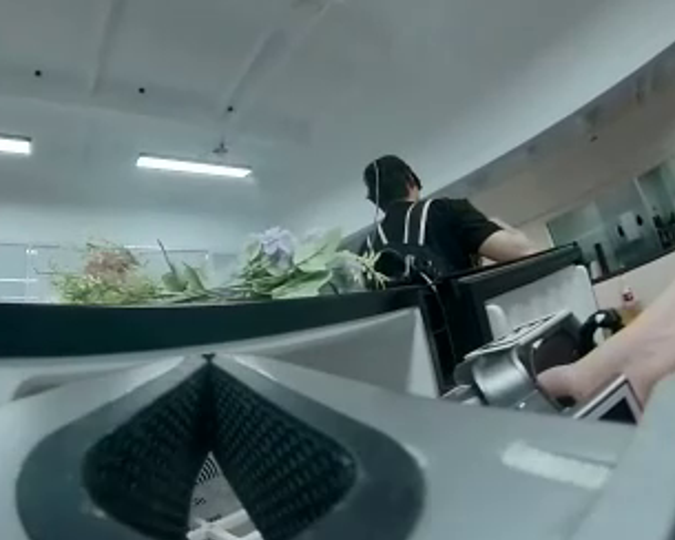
Could you figure out which of the spot at (313, 105) and the spot at (91, 421) is farther away?
[A] the spot at (91, 421) [B] the spot at (313, 105)
Answer:
[B] the spot at (313, 105)
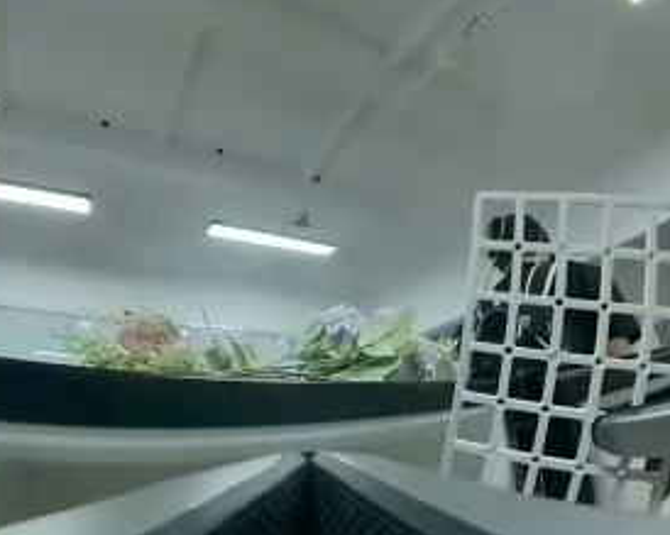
Could you figure out which of the spot at (209, 304) and the spot at (319, 140) is farther away?
[A] the spot at (209, 304) [B] the spot at (319, 140)
Answer:
[A] the spot at (209, 304)
